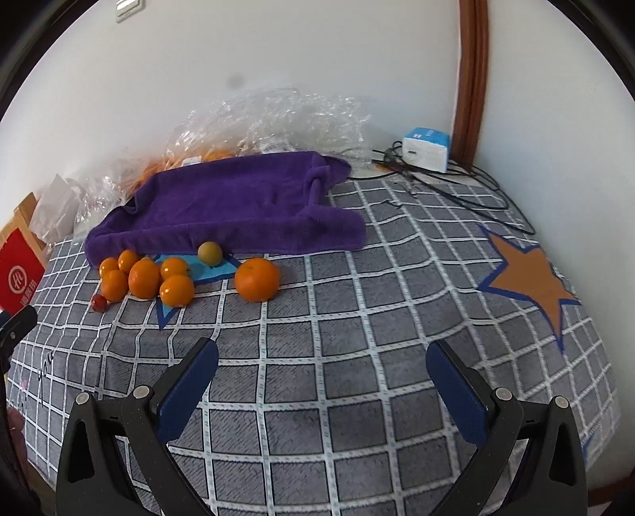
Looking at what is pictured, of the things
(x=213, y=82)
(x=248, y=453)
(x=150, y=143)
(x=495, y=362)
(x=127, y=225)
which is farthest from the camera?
(x=150, y=143)

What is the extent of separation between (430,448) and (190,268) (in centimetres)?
26.8

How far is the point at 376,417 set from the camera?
139 mm

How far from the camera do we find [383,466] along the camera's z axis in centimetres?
11.6

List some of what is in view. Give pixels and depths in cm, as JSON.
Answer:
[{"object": "white-blue box", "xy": [426, 149], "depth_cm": 38.3}, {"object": "orange star", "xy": [532, 278], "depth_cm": 21.4}, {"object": "yellowish fruit", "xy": [209, 253], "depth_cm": 23.5}]

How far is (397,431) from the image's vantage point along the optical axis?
13.2 centimetres

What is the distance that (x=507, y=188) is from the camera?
0.40 m

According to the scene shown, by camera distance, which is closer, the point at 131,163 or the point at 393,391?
the point at 393,391

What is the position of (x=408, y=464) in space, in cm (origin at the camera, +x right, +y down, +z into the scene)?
(5.6, 12.7, 11.5)

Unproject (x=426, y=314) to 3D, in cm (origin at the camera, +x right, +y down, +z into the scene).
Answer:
(8.8, 3.8, 19.2)

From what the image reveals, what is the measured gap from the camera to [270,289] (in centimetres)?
20.5

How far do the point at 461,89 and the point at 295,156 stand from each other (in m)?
0.46

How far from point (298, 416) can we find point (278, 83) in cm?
57.1

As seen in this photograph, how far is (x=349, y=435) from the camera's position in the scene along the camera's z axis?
0.13 meters

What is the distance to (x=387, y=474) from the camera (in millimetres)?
112

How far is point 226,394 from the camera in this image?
15.0 centimetres
